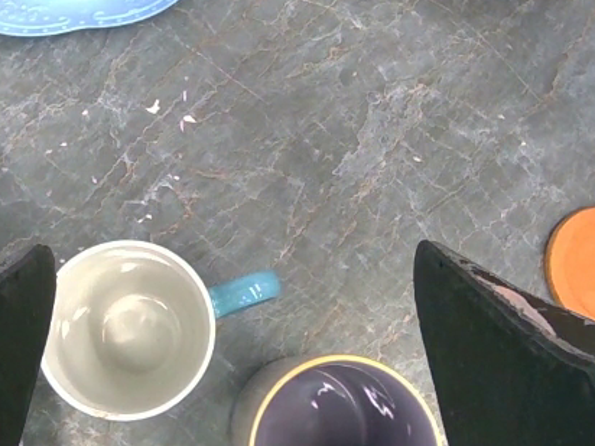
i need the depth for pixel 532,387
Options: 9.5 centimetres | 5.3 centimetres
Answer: 9.5 centimetres
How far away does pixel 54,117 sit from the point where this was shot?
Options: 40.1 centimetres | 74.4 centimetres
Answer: 40.1 centimetres
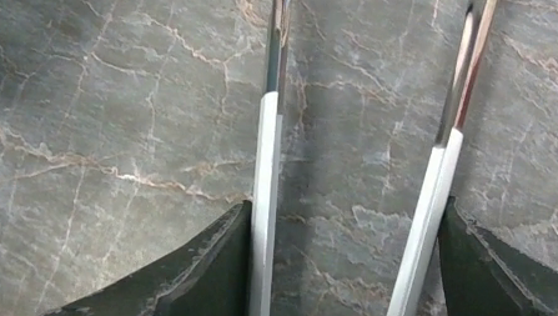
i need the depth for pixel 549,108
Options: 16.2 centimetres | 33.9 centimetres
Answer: 16.2 centimetres
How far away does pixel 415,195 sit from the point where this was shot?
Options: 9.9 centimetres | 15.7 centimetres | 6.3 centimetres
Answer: 15.7 centimetres
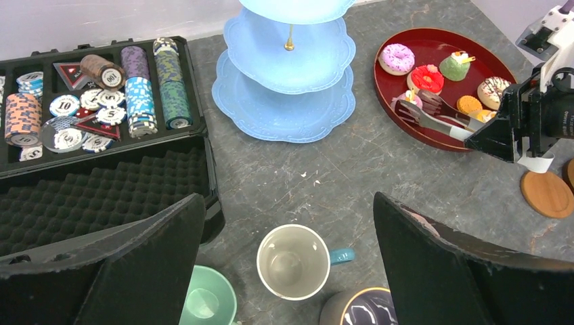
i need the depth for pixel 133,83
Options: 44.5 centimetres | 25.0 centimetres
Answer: 44.5 centimetres
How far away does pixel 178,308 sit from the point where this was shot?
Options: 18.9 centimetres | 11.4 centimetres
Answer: 11.4 centimetres
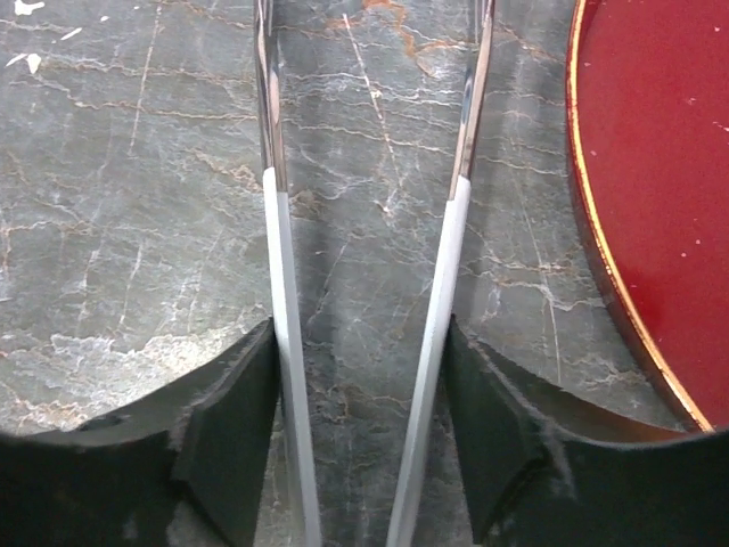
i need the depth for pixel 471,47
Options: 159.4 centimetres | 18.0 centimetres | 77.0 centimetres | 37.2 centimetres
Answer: 18.0 centimetres
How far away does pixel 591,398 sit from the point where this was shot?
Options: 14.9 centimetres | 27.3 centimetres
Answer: 14.9 centimetres
